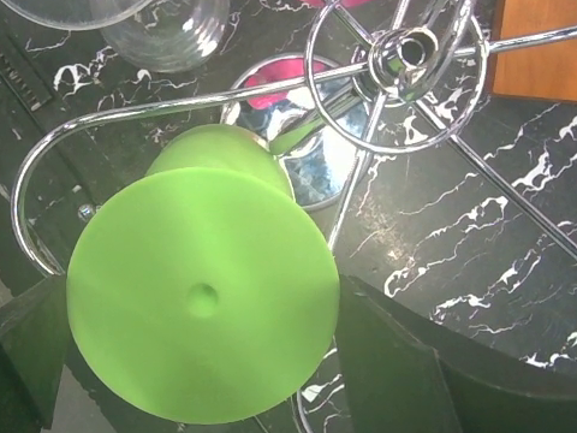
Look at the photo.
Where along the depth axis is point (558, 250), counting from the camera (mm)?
518mm
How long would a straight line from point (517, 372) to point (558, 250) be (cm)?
48.4cm
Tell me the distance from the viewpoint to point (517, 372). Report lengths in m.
0.082m
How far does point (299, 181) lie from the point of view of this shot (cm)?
47.5cm
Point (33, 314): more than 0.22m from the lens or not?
no
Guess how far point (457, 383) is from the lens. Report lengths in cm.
7.9cm
